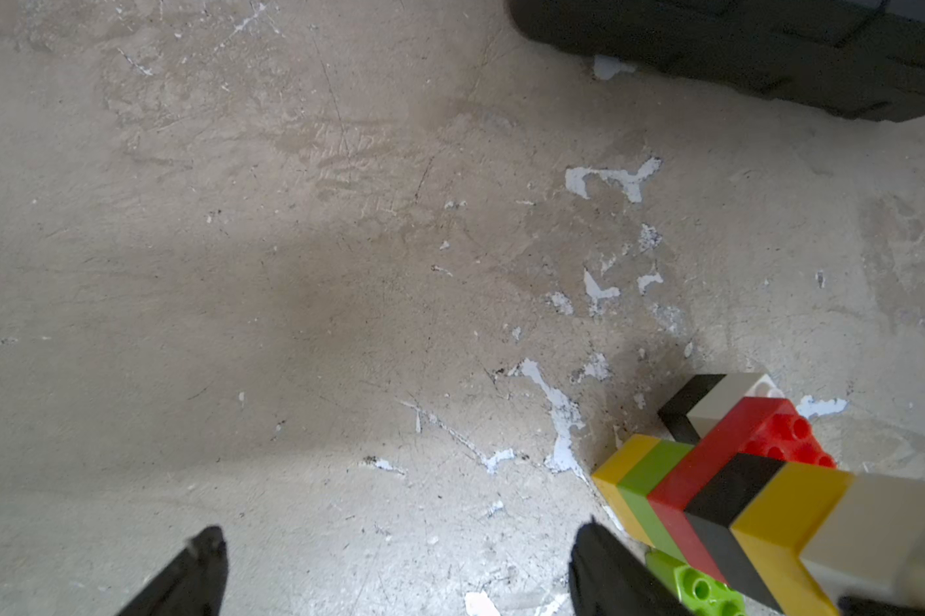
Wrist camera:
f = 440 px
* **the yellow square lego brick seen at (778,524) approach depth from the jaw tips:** 2cm.
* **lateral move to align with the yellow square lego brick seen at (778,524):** 11cm to the right.
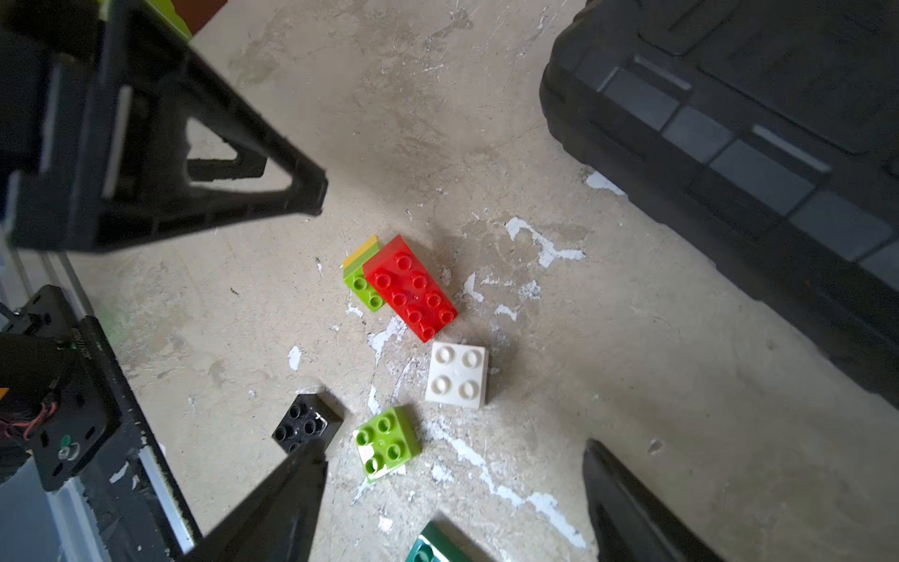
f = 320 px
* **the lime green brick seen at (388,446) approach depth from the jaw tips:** 7cm.
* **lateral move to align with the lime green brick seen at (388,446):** 4cm to the left.
